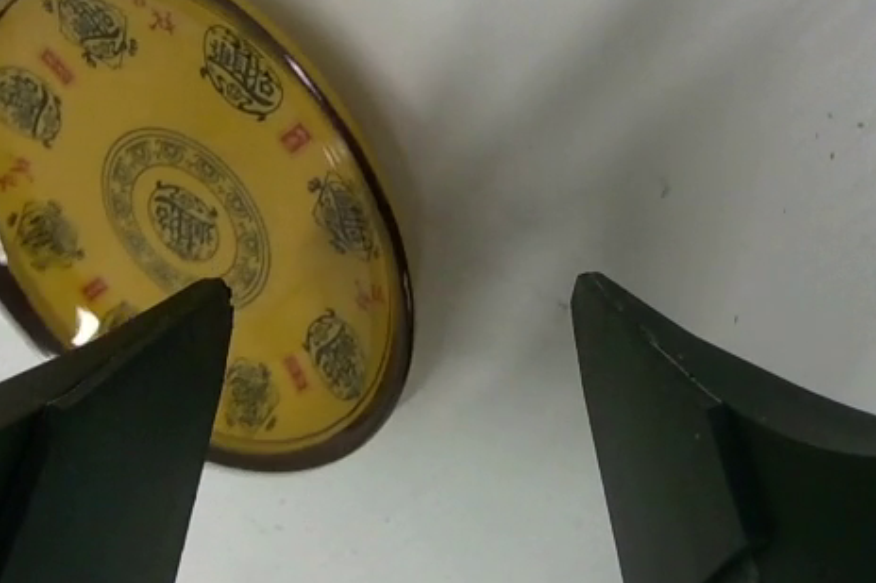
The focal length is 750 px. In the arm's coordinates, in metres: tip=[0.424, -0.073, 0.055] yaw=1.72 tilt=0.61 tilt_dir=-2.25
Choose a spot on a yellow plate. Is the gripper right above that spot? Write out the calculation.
Yellow plate: at (131, 144)
Where the gripper would land: (446, 243)
Error right in the picture ≈ -0.085 m
Error up in the picture ≈ 0.014 m
Picture right, in the arm's axes = (cos(yaw), sin(yaw)) = (cos(1.72), sin(1.72)) = (-0.149, 0.989)
Picture up, in the arm's axes = (-sin(yaw), cos(yaw)) = (-0.989, -0.149)
Move = error right · picture right + error up · picture up = -0.085 · (-0.149, 0.989) + 0.014 · (-0.989, -0.149) = (-0.001, -0.086) m
Goal = tip + move = (0.424, -0.073) + (-0.001, -0.086) = (0.423, -0.159) m
Distance to move = √((-0.001)² + (-0.086)²) = 0.086 m
Lined up (within 0.02 m)? 0.086 ≥ 0.02, so no
